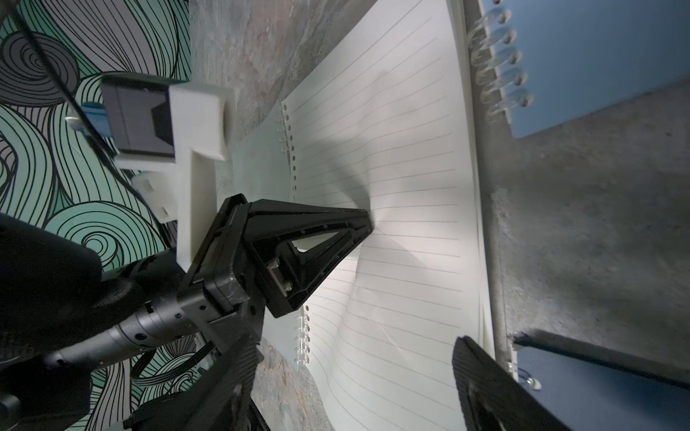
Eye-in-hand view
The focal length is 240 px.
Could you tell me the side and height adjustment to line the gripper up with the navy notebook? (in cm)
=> 8.9 to the right; 9.7 up
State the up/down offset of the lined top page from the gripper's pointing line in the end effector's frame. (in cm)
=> 6.9 up
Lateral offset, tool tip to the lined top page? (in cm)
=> 1.8 to the right
